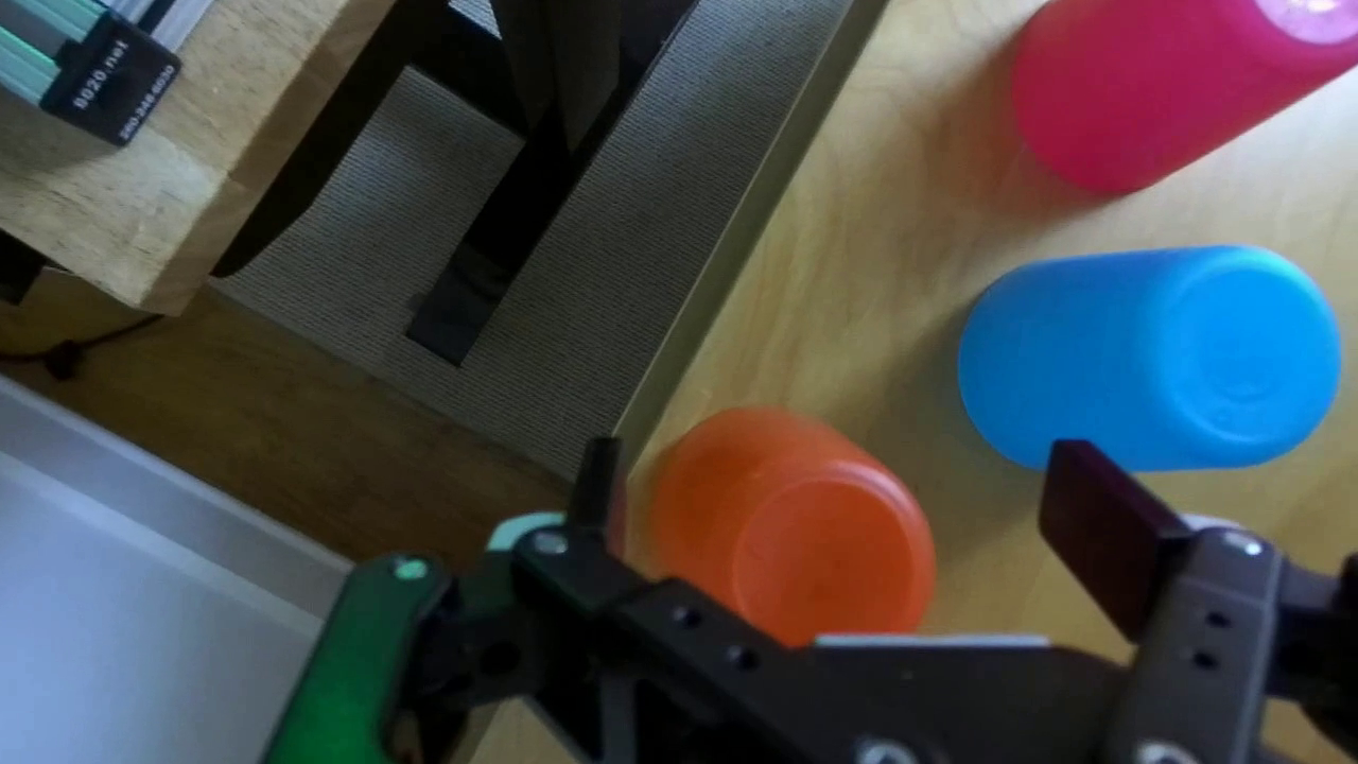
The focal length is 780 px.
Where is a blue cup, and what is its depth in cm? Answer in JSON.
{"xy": [1146, 357], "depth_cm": 19.3}
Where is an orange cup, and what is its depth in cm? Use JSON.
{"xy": [832, 553], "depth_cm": 18.1}
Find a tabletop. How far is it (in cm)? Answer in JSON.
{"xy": [849, 307], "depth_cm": 27.0}
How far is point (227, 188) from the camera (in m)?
0.286
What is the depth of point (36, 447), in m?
0.882
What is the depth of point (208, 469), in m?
1.006
